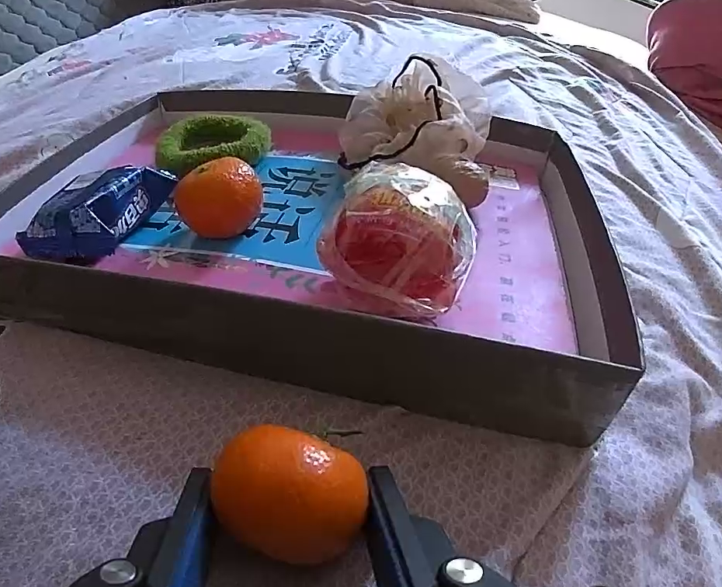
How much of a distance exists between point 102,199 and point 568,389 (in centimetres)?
20.6

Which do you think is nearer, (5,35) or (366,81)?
(366,81)

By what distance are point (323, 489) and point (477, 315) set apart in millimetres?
109

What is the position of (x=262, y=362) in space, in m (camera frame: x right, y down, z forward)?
(-0.032, 0.023, 0.153)

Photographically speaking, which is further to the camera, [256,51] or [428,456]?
[256,51]

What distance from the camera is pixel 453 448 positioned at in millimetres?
141

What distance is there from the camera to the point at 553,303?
19.1 centimetres

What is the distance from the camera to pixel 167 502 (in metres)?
0.117

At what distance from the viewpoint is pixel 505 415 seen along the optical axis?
14.3cm

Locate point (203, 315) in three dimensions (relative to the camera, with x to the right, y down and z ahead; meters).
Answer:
(-0.050, 0.007, 0.146)

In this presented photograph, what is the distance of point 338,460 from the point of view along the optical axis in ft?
0.330

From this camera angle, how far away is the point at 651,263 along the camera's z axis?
0.782ft

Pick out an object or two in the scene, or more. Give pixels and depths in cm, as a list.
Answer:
- loose tangerine (289, 490): 9.3 cm

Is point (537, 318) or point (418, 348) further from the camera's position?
point (537, 318)

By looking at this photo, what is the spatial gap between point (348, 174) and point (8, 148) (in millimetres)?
313

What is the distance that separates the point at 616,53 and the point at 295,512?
3.689 feet

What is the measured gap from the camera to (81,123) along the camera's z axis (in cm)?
33.8

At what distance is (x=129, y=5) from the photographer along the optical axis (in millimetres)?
961
